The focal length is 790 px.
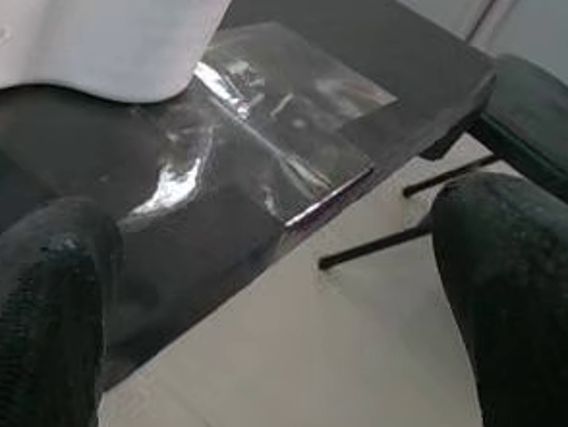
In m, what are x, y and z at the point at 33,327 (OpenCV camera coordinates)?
(-0.023, 0.010, 0.071)

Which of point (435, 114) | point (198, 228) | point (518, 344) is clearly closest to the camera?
point (518, 344)

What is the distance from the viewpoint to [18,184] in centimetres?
19.0

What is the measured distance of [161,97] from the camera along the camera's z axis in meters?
0.24

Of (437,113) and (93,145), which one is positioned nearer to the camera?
(93,145)

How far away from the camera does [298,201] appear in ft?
0.79

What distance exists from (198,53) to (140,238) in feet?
0.22

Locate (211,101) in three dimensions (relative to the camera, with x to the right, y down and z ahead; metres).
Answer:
(-0.025, -0.037, 0.260)

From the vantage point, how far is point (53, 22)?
19.8 centimetres

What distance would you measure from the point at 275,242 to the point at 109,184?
5.0 cm

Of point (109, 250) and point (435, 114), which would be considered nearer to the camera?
point (109, 250)

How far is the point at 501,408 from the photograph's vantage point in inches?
3.37

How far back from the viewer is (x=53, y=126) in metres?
0.21

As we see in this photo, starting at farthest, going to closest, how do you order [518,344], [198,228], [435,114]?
[435,114] → [198,228] → [518,344]

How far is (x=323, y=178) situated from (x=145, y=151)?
6.3 centimetres

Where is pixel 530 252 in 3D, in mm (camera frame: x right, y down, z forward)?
(24, 4, 81)

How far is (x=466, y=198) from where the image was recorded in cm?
9.7

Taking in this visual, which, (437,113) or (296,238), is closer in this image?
(296,238)

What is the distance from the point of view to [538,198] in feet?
0.30

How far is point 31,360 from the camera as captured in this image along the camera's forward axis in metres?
0.07

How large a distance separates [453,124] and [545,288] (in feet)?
0.95

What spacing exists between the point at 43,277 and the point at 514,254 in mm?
48

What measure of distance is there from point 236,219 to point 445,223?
0.13 m
